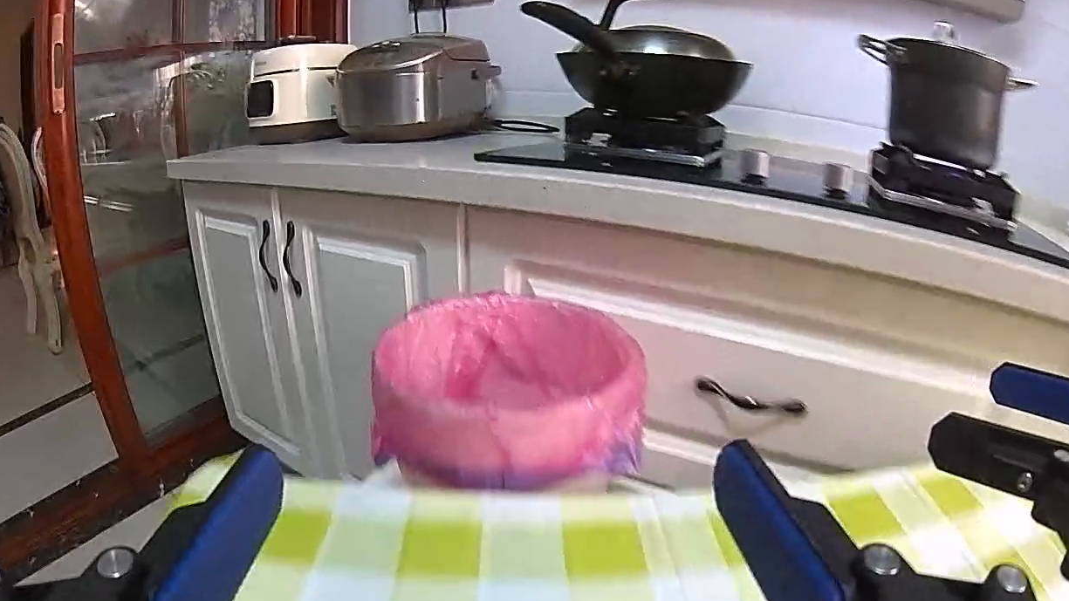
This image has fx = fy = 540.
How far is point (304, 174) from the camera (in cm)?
75.0
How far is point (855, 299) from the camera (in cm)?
43.7
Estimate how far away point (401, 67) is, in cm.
89.2
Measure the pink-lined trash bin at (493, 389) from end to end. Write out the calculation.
Real size ≈ 22.3 cm
Edge pixels: (372, 386), (645, 396)
Apparent size = √((645 - 372)² + (396 - 386)²) = 273 px
